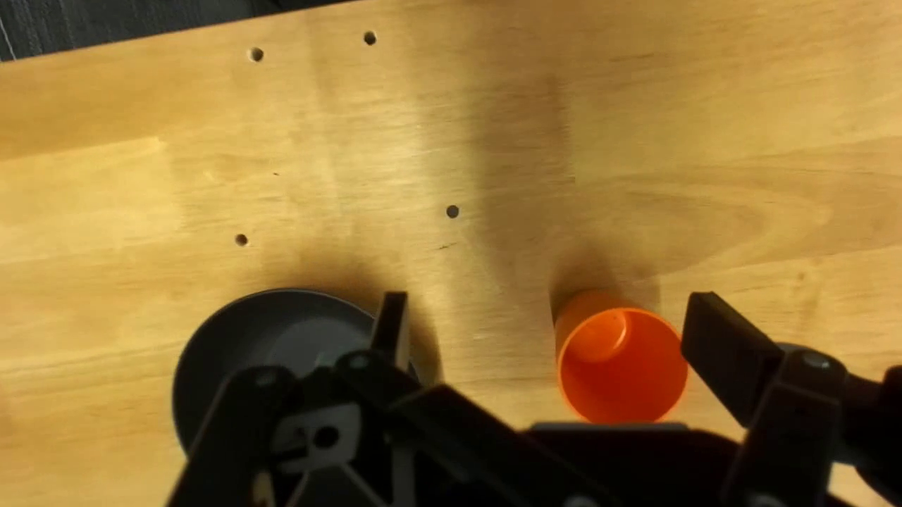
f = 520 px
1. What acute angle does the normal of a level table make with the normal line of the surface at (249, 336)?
61 deg
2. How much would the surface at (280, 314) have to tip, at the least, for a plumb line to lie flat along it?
31 deg
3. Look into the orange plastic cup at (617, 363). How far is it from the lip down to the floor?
7cm
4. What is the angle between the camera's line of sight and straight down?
11 deg
